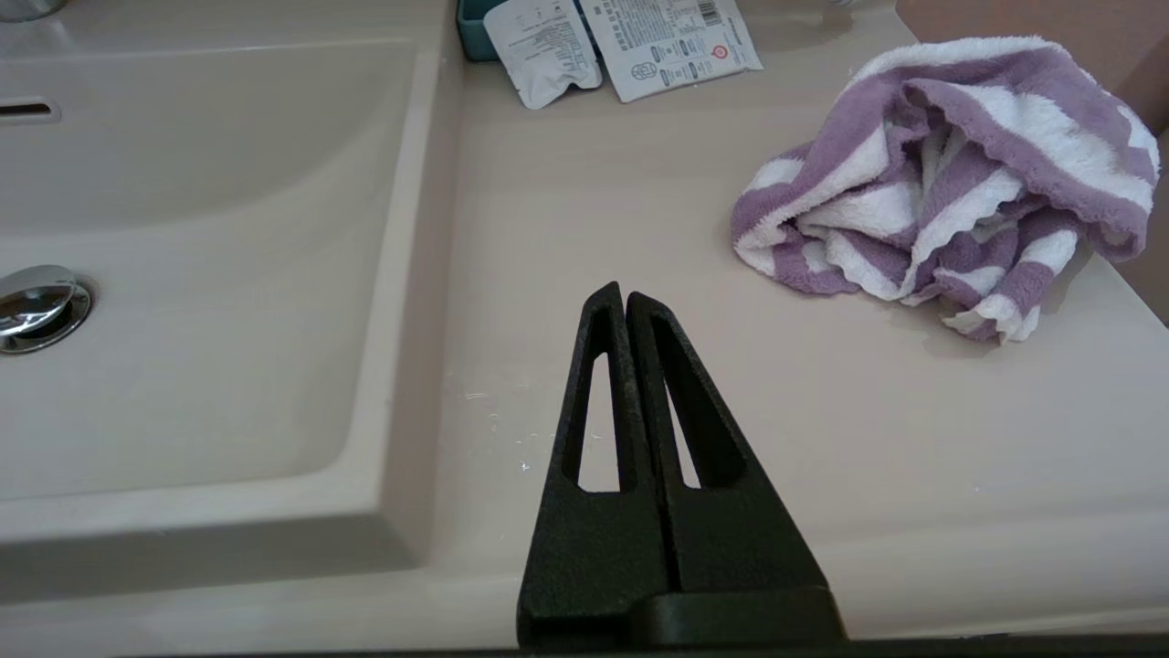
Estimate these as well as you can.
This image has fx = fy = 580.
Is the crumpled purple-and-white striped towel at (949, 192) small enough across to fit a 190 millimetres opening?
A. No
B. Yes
B

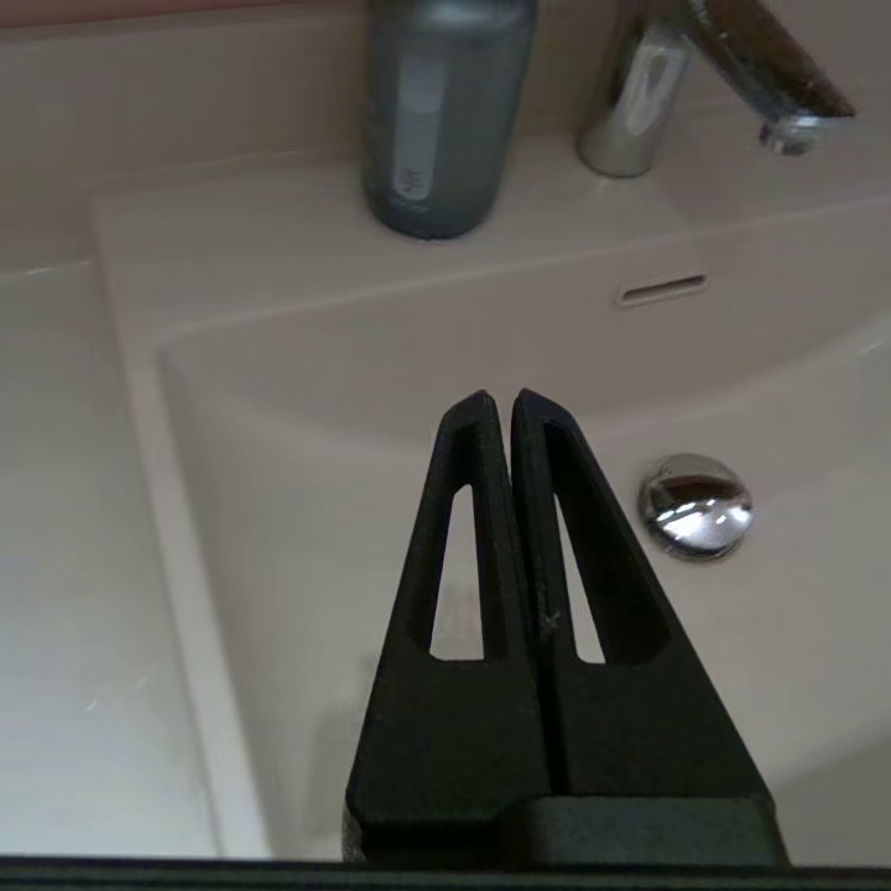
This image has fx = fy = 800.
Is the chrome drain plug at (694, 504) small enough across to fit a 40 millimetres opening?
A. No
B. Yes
A

